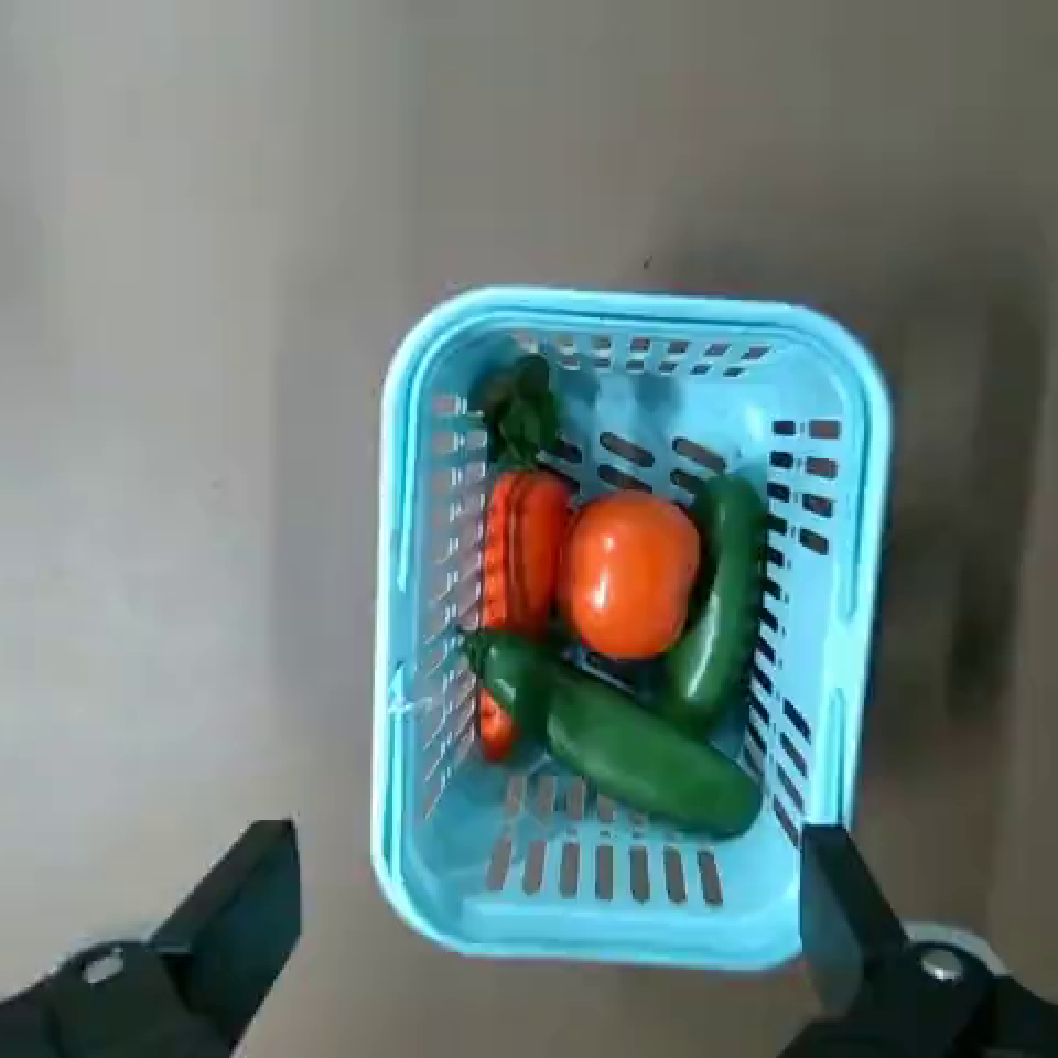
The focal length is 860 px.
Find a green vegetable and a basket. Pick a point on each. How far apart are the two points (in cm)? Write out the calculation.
Green vegetable: pixel (635, 759), depth ≈ 42.9 cm
Basket: pixel (503, 860), depth ≈ 40.7 cm
Gap across the image ≈ 7.7 cm
Depth gap = 42.9 - 40.7 = 2.2 cm
Total distance = √(gap across the image² + depth gap²) = √(7.7² + 2.2²) = 8.0 cm
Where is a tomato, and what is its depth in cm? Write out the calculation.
Location: (631, 549)
Opposite edges: (608, 654), (646, 495)
Span in pixels = √((646 - 608)² + (654 - 495)²) = 163 px
True span ≈ 8.2 cm
Distance from the camera = focal length · true span / span in pixels = 860 · 8.2 / 163 = 43.3 cm
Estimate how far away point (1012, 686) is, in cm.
50.3
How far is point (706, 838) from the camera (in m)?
0.435
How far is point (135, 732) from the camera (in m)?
0.509
